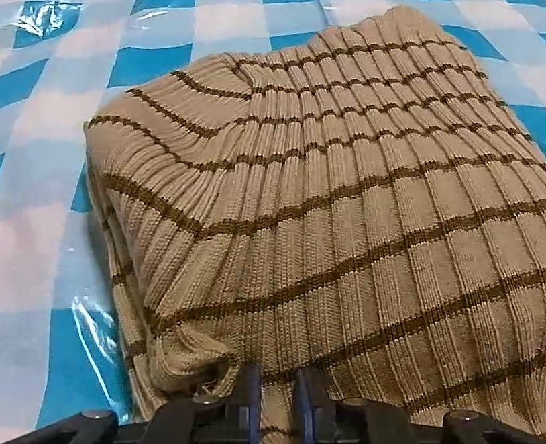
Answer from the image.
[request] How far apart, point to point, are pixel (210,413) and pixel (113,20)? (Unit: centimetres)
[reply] It comes to 37.4 centimetres.
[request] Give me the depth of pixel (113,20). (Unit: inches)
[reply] It's roughly 15.2 inches from the lens.
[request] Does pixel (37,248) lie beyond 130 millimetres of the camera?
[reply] yes
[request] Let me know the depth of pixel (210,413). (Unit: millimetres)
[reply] That's 102 millimetres.
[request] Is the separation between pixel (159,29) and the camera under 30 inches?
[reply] yes
